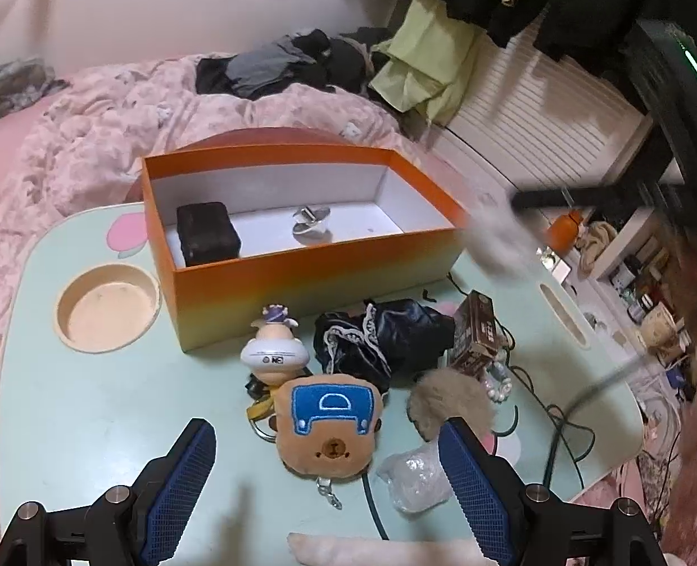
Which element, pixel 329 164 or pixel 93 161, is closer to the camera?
pixel 329 164

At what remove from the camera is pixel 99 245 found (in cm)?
22.1

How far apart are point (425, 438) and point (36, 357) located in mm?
252

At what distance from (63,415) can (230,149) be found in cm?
21.5

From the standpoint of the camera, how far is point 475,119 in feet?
3.39

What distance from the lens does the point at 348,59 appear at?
3.564 feet

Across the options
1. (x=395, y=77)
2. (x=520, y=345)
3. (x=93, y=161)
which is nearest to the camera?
(x=520, y=345)

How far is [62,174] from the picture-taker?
391mm

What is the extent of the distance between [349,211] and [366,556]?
0.30 metres

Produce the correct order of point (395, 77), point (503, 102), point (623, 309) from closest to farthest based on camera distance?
1. point (623, 309)
2. point (503, 102)
3. point (395, 77)

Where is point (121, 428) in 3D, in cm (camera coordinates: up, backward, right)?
(-7.3, -14.1, -11.9)

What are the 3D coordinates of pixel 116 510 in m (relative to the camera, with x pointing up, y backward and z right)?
(-0.051, -0.054, -0.054)

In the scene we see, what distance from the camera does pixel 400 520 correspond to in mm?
154

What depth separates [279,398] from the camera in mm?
158

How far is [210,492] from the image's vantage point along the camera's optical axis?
0.446ft

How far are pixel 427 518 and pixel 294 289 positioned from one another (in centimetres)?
15.4

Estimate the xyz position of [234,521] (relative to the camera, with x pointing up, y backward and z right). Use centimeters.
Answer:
(-11.2, -12.9, -5.4)

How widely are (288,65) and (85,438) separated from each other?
1115 millimetres

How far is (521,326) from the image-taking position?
315 millimetres

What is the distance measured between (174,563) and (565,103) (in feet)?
3.80

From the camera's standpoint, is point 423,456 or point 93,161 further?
point 93,161

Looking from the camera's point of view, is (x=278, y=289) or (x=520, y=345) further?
(x=520, y=345)

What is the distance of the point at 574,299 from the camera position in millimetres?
785
